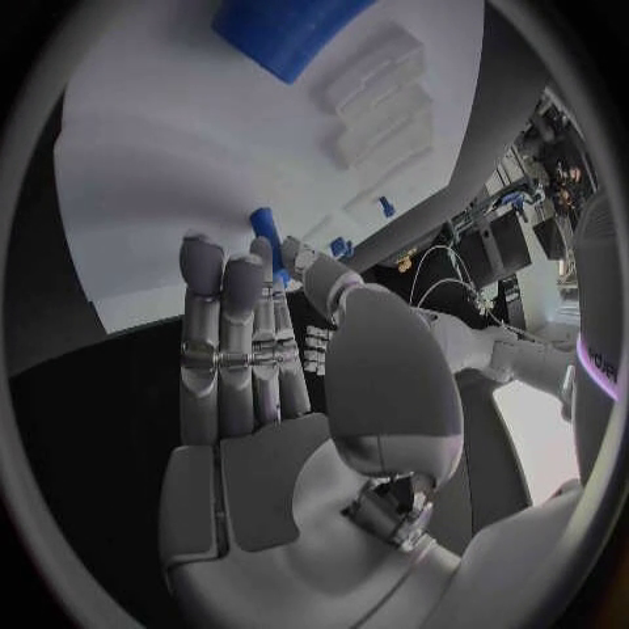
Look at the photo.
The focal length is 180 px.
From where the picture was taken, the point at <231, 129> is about 6.2 cm away.
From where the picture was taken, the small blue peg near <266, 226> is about 10.9 cm away.
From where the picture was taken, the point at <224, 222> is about 11.7 cm away.
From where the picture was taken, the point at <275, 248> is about 10.9 cm away.
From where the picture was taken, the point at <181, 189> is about 7.2 cm away.
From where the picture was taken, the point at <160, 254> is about 9.9 cm away.
